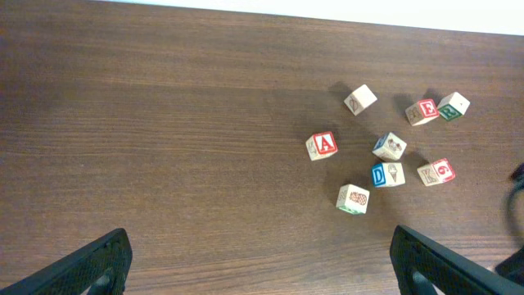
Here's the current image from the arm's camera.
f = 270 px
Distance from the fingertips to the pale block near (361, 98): 36.2 cm.
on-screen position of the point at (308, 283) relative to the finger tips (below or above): Below.
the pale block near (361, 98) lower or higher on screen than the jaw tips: Higher.
